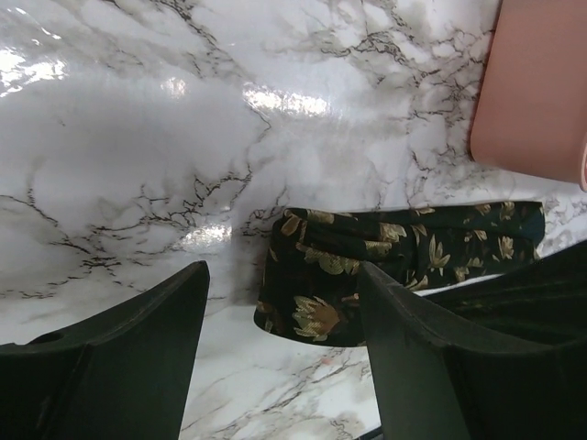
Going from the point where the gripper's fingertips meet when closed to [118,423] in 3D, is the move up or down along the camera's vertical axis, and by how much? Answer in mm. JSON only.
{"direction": "down", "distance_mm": 24}

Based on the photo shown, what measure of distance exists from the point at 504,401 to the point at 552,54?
26.5cm

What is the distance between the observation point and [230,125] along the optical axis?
0.176 metres

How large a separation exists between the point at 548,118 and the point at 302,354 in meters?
0.227

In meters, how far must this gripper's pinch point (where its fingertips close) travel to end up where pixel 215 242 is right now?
0.053

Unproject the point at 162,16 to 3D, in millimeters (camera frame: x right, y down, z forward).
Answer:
(-55, -86, 148)

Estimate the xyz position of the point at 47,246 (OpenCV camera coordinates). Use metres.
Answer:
(-0.102, 0.009, 0.146)

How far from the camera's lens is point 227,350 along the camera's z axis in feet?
0.689

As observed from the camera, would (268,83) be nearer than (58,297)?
No

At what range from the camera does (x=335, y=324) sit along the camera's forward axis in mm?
183

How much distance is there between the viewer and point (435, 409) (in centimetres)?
6.7

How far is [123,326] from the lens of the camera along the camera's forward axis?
3.22 inches

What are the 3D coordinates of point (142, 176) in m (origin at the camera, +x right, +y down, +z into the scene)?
(-0.068, -0.021, 0.159)

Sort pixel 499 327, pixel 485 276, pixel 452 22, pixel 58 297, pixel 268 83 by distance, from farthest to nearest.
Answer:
pixel 485 276
pixel 452 22
pixel 268 83
pixel 58 297
pixel 499 327

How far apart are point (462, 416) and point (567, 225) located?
1.679ft

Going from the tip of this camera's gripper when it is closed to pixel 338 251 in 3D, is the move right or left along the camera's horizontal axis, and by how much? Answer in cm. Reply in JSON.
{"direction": "right", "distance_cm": 2.9}

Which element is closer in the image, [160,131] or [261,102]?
[160,131]

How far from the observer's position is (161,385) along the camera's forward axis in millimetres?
98

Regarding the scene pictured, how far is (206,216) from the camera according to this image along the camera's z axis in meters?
0.181

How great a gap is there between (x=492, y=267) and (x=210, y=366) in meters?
0.273

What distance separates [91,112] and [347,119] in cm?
13.5

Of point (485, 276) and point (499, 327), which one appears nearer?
point (499, 327)

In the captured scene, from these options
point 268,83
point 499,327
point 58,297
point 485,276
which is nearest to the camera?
point 499,327

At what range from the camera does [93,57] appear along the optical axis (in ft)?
0.453

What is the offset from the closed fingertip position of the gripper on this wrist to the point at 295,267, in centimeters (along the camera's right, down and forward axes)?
(0.6, 0.3, 3.1)

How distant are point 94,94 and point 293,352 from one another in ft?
0.614

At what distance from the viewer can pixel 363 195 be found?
0.785ft
